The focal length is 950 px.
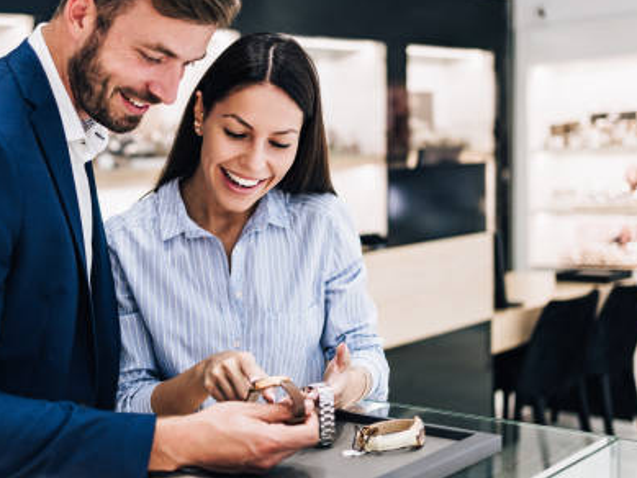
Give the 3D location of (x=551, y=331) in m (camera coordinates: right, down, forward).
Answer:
(1.09, 0.43, 4.52)

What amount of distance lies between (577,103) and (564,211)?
3.27 ft

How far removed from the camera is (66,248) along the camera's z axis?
1.06m

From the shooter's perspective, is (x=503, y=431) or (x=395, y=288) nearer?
(x=503, y=431)

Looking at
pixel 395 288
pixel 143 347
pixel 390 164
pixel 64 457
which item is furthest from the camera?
pixel 390 164

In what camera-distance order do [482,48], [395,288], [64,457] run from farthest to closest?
[482,48] > [395,288] > [64,457]

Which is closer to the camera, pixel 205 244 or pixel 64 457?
pixel 64 457

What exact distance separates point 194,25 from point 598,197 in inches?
295

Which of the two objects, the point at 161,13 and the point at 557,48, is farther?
the point at 557,48

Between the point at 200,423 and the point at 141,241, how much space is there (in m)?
0.71

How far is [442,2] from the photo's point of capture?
711cm

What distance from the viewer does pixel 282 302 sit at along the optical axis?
171 cm

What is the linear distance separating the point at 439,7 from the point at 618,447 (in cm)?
606

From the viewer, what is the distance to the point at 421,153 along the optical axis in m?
6.76

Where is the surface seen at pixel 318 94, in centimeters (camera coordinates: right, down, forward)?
(0, -26, 174)

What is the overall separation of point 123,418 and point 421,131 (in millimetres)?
6192

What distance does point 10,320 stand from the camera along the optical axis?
104 centimetres

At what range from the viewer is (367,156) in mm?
6377

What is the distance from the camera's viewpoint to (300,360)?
1723 mm

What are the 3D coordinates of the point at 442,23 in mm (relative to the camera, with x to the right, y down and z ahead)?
(922, -1600, 7149)

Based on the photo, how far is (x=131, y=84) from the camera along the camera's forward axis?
1.11 m

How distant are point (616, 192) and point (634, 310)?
3.34 metres

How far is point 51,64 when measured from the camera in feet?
3.69
